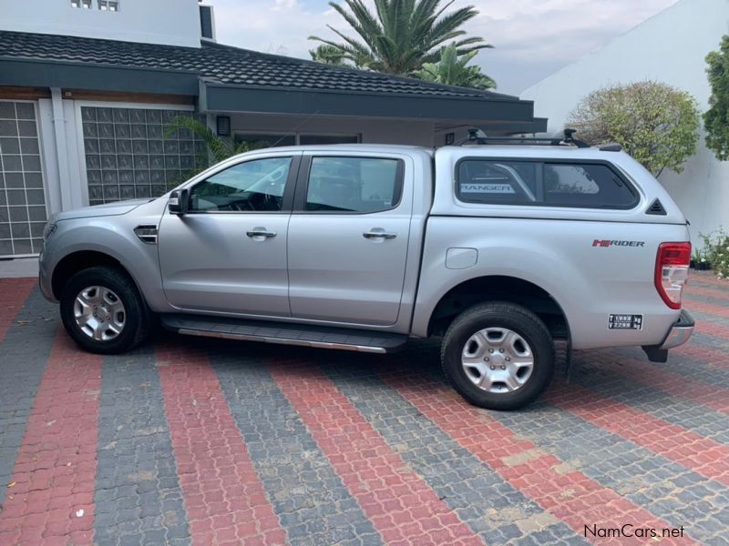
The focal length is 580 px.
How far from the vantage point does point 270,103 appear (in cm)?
871

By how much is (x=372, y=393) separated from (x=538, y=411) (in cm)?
127

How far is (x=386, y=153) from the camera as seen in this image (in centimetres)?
460

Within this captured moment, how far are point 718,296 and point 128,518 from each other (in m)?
8.97

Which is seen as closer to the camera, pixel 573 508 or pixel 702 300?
pixel 573 508

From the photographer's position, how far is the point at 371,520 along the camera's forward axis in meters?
2.96

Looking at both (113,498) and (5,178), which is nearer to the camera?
(113,498)

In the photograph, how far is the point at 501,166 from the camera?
4.32 metres

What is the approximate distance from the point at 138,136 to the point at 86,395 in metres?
5.86

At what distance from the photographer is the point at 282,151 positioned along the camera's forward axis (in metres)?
4.86

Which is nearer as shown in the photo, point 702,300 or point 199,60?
point 702,300

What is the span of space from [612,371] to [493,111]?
244 inches

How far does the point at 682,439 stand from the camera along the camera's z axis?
12.7 ft

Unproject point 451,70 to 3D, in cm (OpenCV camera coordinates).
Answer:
(301, -702, 1992)

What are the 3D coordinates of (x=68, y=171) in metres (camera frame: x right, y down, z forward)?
(-4.51, -1.55, 8.78)

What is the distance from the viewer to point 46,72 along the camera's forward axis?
809 centimetres

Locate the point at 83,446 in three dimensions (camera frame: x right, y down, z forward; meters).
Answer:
(-1.78, 1.10, 3.64)

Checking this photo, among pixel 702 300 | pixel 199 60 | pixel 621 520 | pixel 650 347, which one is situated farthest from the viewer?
pixel 199 60

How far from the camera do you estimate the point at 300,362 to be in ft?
17.2

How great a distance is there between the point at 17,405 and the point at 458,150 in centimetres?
381

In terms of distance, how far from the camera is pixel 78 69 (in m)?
8.18

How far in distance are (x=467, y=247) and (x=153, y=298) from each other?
277cm

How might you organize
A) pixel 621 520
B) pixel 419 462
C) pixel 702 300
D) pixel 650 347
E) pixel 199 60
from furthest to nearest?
pixel 199 60, pixel 702 300, pixel 650 347, pixel 419 462, pixel 621 520
